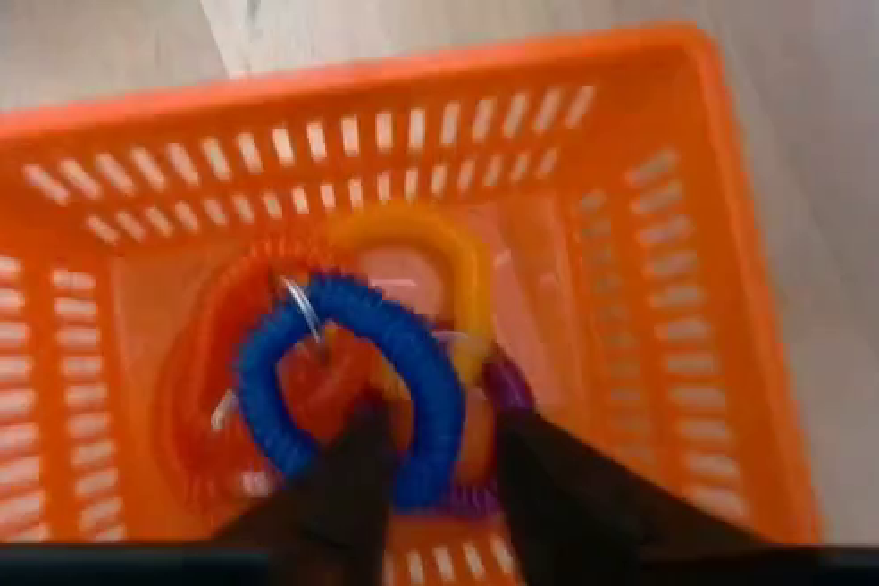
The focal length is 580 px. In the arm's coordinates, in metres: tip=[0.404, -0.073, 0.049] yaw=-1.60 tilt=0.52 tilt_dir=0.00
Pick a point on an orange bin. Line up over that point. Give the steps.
Orange bin: at (66, 213)
Where the gripper would land: (437, 422)
Gap right in the image ≈ -0.083 m
Gap up in the image ≈ 0.047 m
Image right, in the arm's axes = (cos(yaw), sin(yaw)) = (cos(-1.60), sin(-1.60)) = (-0.029, -1.000)
Image up, in the arm's axes = (-sin(yaw), cos(yaw)) = (1.000, -0.029)
Move = gap right * image right + gap up * image up = -0.083 * (-0.029, -1.000) + 0.047 * (1.000, -0.029) = (0.049, 0.082) m
New position = tip + move = (0.404, -0.073) + (0.049, 0.082) = (0.453, 0.009) m
Distance to move = sqrt(0.049^2 + 0.082^2) = 0.096 m
Lined up before moving (within 0.02 m)? 0.096 >= 0.02, so no
